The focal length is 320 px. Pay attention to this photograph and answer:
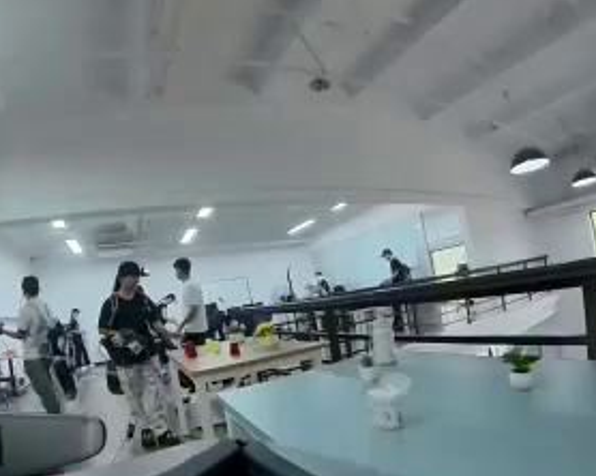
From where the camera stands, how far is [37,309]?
302.8 cm

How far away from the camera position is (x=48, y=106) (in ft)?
9.593

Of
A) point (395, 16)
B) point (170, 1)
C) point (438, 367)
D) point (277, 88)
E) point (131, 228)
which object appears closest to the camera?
point (438, 367)

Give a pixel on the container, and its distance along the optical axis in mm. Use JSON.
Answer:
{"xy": [384, 404], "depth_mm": 663}

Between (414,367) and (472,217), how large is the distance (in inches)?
214.05

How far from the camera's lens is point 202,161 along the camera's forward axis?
3620 mm

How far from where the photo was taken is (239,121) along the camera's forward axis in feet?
12.992

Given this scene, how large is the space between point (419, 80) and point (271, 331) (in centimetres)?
433.5

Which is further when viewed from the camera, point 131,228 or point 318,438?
point 131,228

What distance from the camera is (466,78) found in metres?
4.582

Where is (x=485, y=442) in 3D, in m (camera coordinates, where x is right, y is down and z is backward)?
(0.358, 0.356, -0.497)

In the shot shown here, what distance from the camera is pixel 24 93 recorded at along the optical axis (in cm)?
267.6

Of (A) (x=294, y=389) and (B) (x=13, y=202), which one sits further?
(B) (x=13, y=202)

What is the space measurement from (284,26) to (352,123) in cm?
189.4

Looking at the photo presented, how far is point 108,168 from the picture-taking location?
3.102m

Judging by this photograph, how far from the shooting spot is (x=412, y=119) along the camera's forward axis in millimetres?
5394

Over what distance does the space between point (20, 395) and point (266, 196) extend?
5.295 meters

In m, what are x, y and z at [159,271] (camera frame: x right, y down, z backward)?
(-2.495, 0.567, -5.530)
